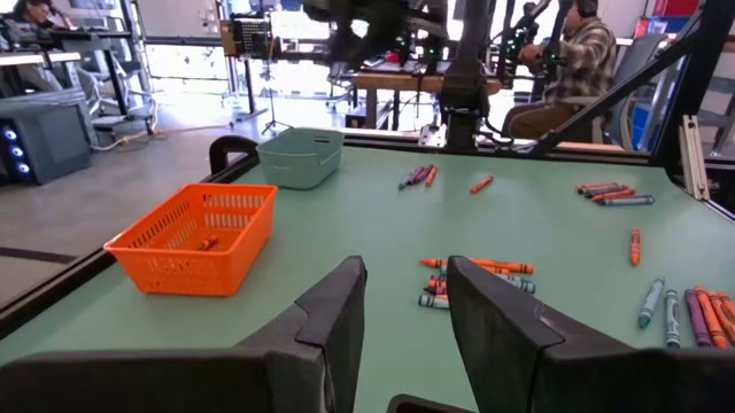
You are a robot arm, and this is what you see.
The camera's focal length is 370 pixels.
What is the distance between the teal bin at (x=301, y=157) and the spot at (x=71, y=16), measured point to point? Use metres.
3.88 m

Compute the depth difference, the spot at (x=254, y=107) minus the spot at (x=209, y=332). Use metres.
3.59 m

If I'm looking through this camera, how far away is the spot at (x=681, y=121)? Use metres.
0.65 m

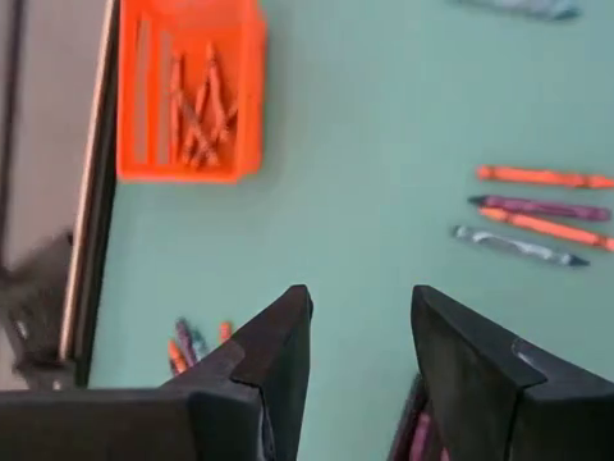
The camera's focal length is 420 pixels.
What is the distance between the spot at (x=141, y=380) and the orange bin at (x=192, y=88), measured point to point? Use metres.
0.28 m

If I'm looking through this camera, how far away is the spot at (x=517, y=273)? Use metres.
0.30 m

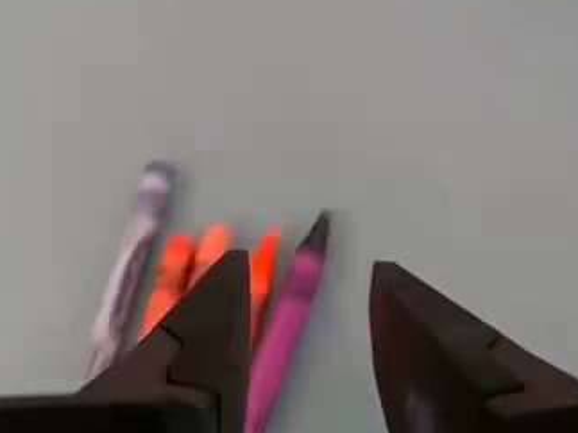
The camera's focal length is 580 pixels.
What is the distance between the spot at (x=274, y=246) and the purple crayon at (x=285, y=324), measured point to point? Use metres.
0.02 m

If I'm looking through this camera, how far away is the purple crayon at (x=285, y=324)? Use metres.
0.14 m

